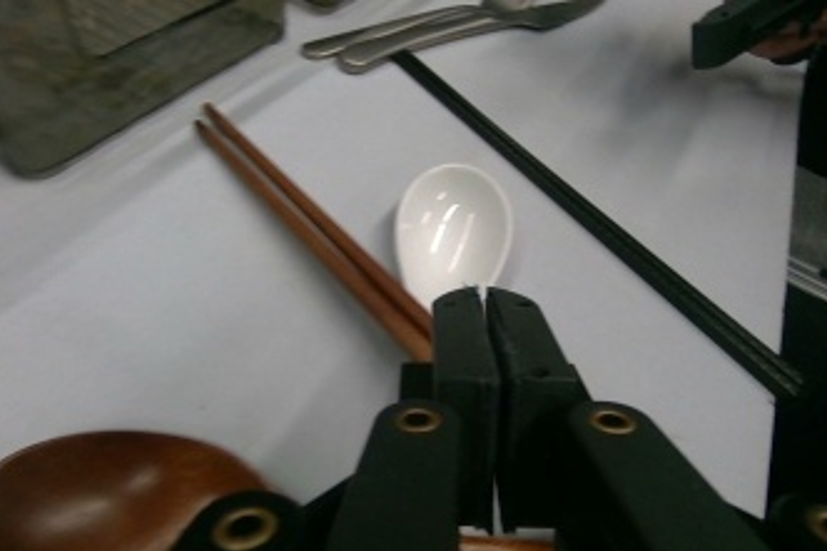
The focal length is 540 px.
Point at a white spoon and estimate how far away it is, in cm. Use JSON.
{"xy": [454, 230], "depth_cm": 19.6}
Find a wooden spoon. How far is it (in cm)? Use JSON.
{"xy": [93, 497], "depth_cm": 12.5}
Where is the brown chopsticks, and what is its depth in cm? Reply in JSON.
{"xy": [305, 230], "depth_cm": 19.2}
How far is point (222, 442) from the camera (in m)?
0.151
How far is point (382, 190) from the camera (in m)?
0.223
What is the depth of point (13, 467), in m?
0.120
